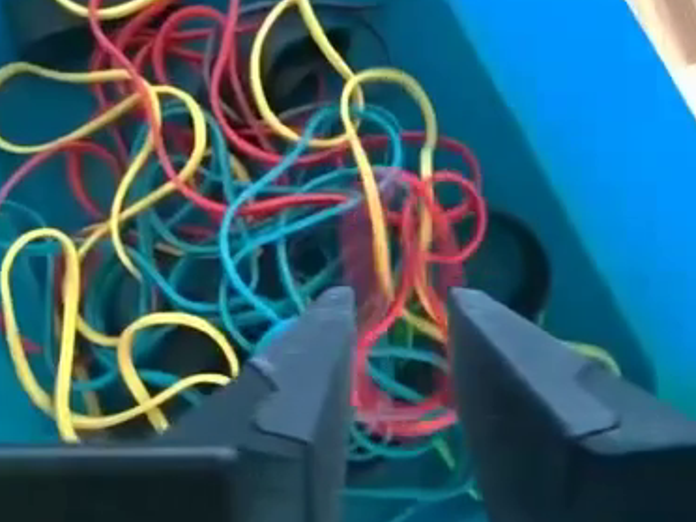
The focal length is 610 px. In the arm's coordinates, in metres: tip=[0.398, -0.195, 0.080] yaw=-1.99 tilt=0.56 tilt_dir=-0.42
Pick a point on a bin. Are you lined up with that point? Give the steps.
Bin: pixel (657, 238)
Where the gripper would land: (391, 326)
Error right in the image ≈ 0.075 m
Error up in the image ≈ 0.024 m
Image right, in the arm's axes = (cos(yaw), sin(yaw)) = (cos(-1.99), sin(-1.99)) = (-0.407, -0.913)
Image up, in the arm's axes = (-sin(yaw), cos(yaw)) = (0.913, -0.407)
Move = error right × image right + error up × image up = 0.075 × (-0.407, -0.913) + 0.024 × (0.913, -0.407) = (-0.009, -0.078) m
Goal = tip + move = (0.398, -0.195) + (-0.009, -0.078) = (0.389, -0.273) m
Length of the move = √((-0.009)² + (-0.078)²) = 0.079 m
Lined up (within 0.02 m)? 0.079 ≥ 0.02, so no
